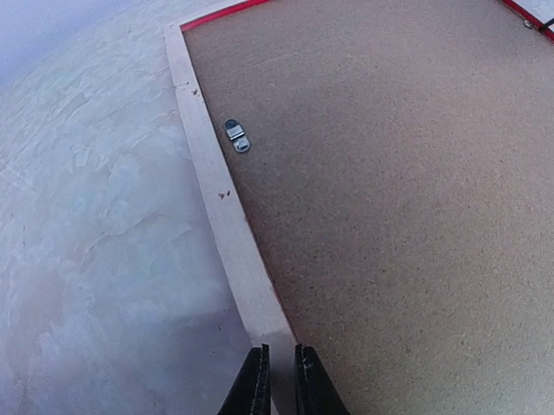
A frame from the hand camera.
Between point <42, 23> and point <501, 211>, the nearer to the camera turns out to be point <501, 211>.
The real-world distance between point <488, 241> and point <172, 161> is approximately 17 centimeters.
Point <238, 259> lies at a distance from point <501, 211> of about 13 centimeters.
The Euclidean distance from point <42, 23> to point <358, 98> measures 45 centimeters.
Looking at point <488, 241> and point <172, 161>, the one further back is point <172, 161>.
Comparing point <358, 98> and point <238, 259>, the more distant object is point <358, 98>.
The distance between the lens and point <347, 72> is 18 centimeters.
